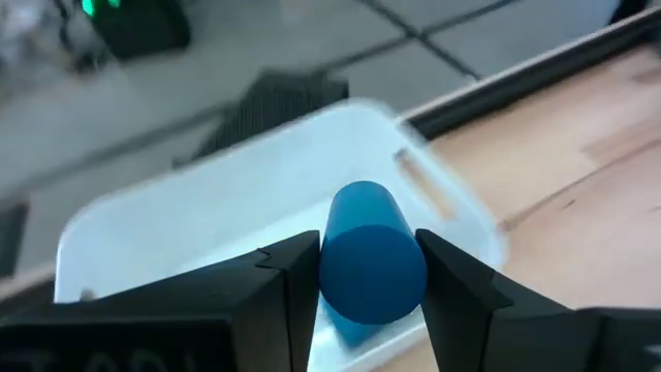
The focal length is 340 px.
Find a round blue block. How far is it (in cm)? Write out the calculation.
Location: (373, 267)
Endpoints: (321, 252), (421, 252)
Apparent size = 421 − 321 = 100 px
Real size ≈ 2.6 cm
Distance from the camera = focal length × real size ÷ apparent size = 340 × 2.6 ÷ 100 = 8.8 cm
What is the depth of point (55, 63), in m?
2.267
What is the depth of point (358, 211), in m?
0.099
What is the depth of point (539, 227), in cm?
24.2
